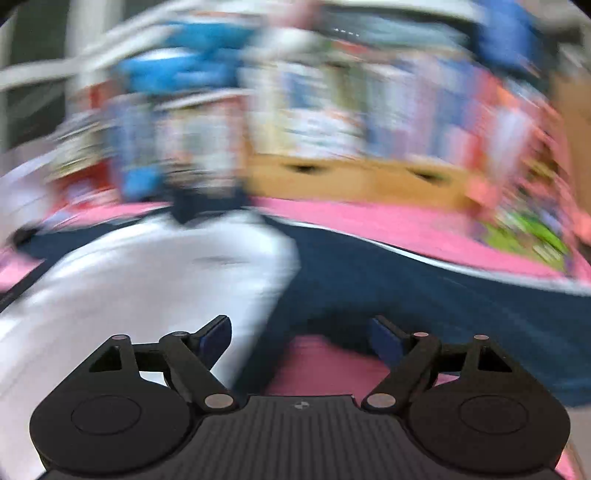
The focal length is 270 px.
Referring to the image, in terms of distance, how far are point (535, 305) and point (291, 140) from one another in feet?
1.543

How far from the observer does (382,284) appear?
0.238 meters

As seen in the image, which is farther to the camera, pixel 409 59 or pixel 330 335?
pixel 409 59

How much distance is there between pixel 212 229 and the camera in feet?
1.269

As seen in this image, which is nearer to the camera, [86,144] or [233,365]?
[233,365]

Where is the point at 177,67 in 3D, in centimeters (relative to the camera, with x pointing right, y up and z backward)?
(-27.6, 41.9, -46.9)

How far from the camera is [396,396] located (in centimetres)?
5.7

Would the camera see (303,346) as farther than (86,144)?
No

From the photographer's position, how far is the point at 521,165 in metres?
0.282

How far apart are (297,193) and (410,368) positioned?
48.4cm

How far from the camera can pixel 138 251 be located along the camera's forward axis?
0.345 metres

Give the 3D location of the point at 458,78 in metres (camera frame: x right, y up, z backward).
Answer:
(0.308, 0.347, -0.397)

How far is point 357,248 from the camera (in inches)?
11.60

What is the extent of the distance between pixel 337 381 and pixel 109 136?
2.355 ft

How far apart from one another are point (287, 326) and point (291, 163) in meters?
0.383

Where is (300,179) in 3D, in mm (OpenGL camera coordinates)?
(-1, 145, -517)

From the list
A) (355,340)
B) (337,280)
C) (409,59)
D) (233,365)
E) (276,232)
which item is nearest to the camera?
(233,365)

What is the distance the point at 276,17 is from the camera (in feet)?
1.429

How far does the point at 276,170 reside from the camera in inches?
20.44

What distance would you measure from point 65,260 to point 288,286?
0.397 m

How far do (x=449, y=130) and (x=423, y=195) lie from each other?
153 millimetres

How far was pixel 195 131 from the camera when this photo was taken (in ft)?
1.810

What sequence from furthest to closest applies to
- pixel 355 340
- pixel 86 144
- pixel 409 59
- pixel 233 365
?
pixel 86 144 → pixel 409 59 → pixel 355 340 → pixel 233 365
